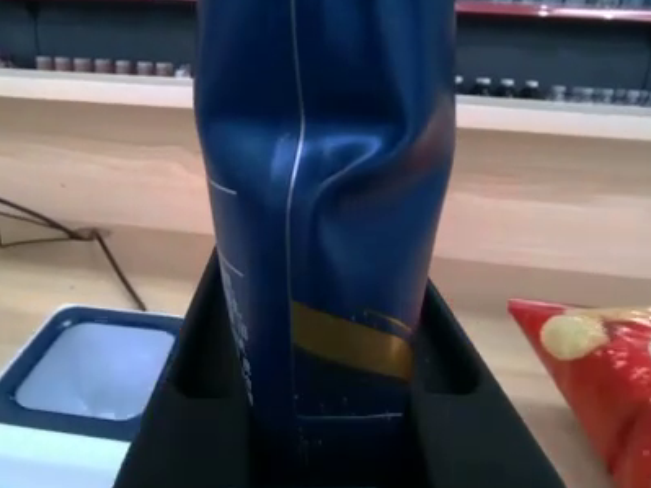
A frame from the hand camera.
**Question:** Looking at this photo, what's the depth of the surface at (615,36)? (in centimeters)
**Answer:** ~178.0 centimeters

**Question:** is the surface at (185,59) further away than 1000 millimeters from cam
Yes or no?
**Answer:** Yes

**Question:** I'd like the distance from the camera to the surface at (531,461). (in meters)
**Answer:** ~0.070 meters

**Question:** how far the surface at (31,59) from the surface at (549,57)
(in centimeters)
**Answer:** ~176.4 centimeters

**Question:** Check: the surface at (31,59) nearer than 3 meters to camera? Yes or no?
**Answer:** Yes

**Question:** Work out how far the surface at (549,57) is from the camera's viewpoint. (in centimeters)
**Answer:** ~181.8 centimeters

